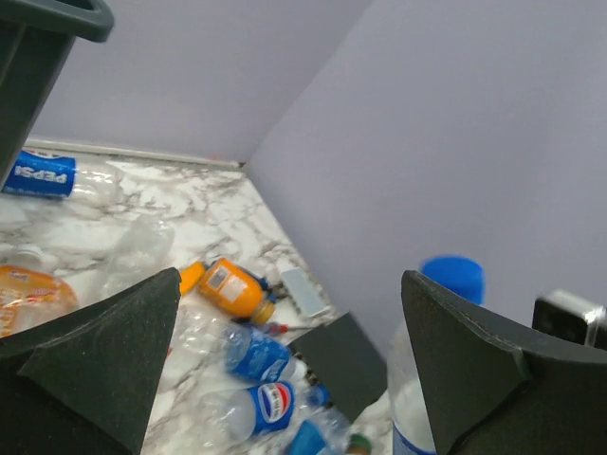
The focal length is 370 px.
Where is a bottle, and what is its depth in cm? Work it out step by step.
Pixel: (87, 180)
Edge pixels: (60, 198), (67, 157)
Size in pixels = sqrt((67 - 60)^2 + (198 - 157)^2) = 42 px
Actual size ≈ 5.7 cm
Distance = focal length * actual size / size in pixels = 370 * 5.7 / 42 = 50.2 cm
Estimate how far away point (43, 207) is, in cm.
50.1
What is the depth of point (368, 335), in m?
0.804
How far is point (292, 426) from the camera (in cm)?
53.5
